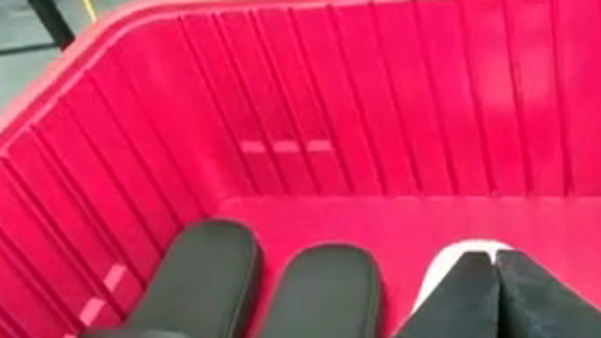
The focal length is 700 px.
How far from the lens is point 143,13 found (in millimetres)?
579

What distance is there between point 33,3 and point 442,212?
2.912m

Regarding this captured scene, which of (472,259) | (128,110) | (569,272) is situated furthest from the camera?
(128,110)

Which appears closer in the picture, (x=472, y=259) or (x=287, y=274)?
(x=472, y=259)

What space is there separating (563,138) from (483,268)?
0.460m

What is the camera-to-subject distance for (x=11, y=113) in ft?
1.630

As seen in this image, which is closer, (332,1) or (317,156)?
(332,1)

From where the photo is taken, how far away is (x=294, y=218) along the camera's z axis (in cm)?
63.9

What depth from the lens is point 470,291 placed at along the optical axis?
8.3cm

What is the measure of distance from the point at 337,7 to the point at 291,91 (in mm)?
93

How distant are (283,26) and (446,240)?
21.3 cm

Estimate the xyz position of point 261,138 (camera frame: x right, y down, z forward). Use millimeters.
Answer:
(-31, -26, 625)

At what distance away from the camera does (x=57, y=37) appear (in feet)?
10.710

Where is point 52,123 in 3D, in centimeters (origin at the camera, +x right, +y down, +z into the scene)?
(-16.5, -3.1, 51.2)

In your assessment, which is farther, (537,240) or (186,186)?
(186,186)

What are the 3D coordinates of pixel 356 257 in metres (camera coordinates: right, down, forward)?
(0.044, 0.067, 0.529)

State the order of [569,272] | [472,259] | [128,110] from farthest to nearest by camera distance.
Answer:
[128,110]
[569,272]
[472,259]

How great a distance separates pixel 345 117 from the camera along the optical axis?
0.576 metres

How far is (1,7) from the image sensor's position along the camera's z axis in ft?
15.313

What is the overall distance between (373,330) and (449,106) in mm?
179

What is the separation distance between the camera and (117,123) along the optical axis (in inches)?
22.41

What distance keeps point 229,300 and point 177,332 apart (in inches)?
2.57

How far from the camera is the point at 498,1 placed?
0.460m
